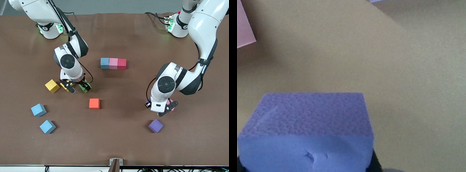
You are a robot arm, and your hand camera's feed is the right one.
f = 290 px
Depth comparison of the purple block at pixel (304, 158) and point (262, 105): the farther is point (262, 105).
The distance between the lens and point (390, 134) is 27 centimeters.
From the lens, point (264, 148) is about 13 centimeters away.
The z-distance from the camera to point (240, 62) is 25 centimeters.
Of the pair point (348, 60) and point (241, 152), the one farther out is point (348, 60).
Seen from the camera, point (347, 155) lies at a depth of 13 centimeters.
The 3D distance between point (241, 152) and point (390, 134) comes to 16 centimeters.
